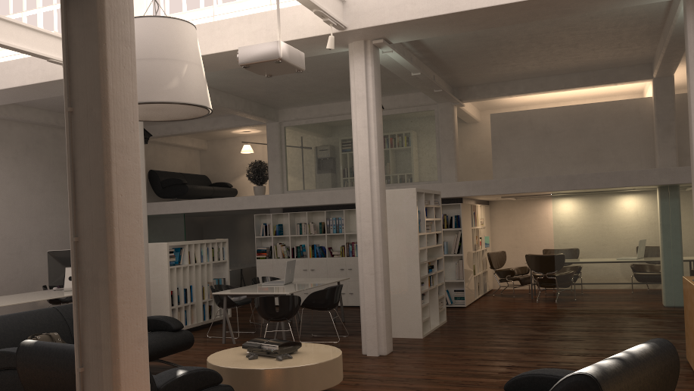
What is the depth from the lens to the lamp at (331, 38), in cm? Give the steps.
Opposite edges: (331, 26), (331, 50)
Physical span parallel to the image plane ~ 34.5 cm
Apparent span = 50 - 26 = 24 px
Focal length ~ 670 px
Depth = focal length * physical span / apparent span = 670 * 34.5 / 24 = 963.1 cm
